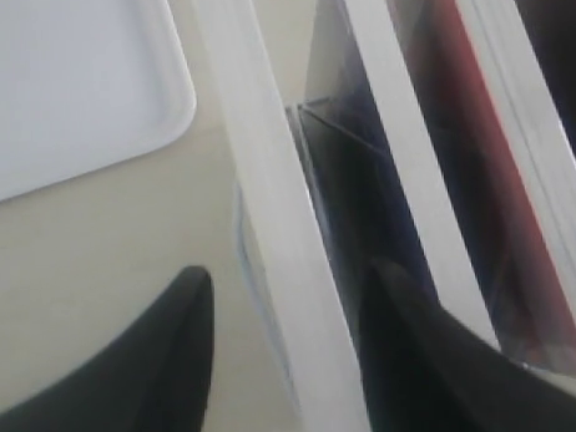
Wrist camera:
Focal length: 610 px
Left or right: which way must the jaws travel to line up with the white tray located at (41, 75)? left
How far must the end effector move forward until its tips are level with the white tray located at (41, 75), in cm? around 30 centimetres
